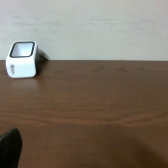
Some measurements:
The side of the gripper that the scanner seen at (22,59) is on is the left.
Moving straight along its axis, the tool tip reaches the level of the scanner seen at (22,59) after 37.1 centimetres.
